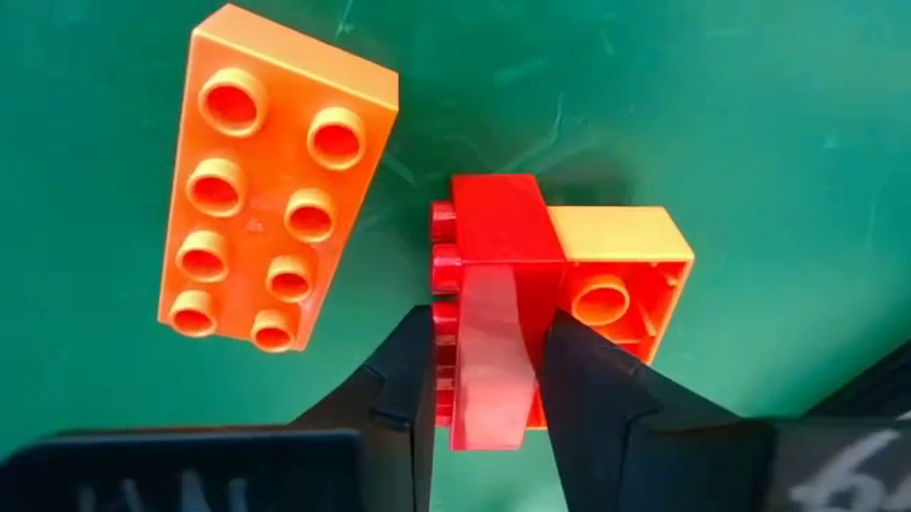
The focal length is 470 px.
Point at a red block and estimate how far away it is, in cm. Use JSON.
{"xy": [498, 251], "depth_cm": 8.7}
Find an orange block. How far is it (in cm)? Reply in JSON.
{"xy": [289, 101], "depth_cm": 7.2}
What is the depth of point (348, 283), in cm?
12.0
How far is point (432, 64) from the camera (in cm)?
8.9
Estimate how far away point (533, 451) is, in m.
0.179
